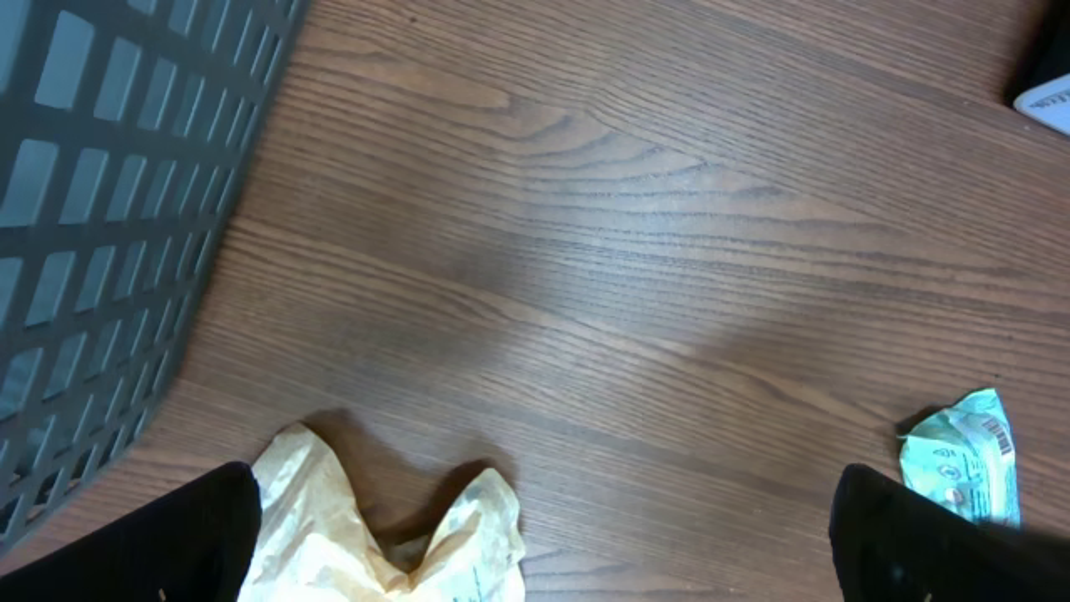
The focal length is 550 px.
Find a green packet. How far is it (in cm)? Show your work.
Location: (957, 459)
Edge pixels: (902, 465), (1014, 456)
Size in pixels = √((1014 - 902)² + (465 - 456)²) = 112 px
Physical size ≈ 8.1 cm
Distance from the camera = focal length · physical size / size in pixels = 550 · 8.1 / 112 = 39.8 cm
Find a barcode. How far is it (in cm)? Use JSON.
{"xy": [990, 423], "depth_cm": 38.3}
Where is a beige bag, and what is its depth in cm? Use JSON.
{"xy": [318, 559], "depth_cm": 31.1}
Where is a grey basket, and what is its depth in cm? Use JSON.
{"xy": [139, 77], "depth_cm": 18.4}
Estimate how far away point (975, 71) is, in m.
0.352
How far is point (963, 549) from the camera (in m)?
0.065
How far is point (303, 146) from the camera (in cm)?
33.6
